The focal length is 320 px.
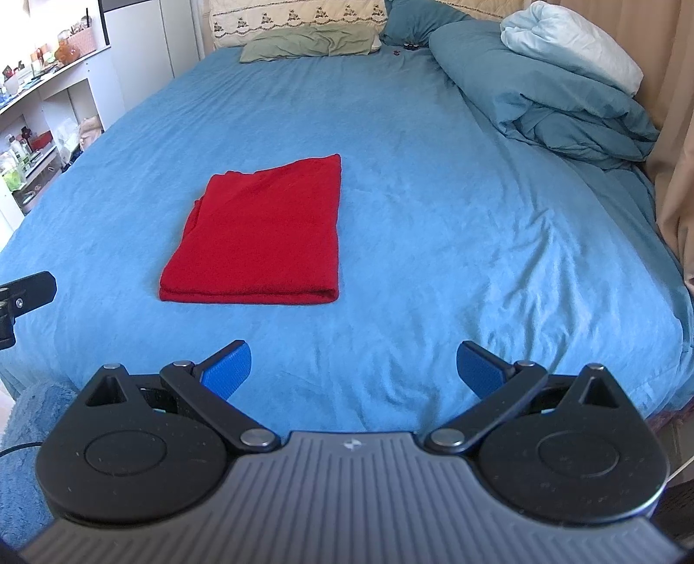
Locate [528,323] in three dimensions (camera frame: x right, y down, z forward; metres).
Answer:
(0.232, 0.064, 0.372)

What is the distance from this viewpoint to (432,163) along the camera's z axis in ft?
2.079

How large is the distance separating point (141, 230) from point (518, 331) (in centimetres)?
63.5

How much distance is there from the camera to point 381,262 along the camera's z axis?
1.495 ft

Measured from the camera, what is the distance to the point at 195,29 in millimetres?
1406

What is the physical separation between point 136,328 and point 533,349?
52.6 centimetres

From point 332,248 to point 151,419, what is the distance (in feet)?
1.262

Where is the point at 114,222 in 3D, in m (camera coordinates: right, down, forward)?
(-0.477, -0.104, 0.509)

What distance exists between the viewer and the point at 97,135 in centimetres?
90.9

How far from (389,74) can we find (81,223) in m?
1.111

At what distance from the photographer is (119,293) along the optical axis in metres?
0.404

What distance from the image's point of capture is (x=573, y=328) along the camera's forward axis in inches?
14.11

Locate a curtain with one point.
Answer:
(676, 182)

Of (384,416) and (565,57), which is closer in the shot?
(384,416)

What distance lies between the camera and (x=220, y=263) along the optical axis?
1.361 feet

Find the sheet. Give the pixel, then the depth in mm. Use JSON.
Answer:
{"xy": [433, 216], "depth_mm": 518}

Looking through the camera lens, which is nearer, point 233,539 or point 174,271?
point 233,539

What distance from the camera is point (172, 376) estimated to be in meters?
0.078

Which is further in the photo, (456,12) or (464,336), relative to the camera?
(456,12)
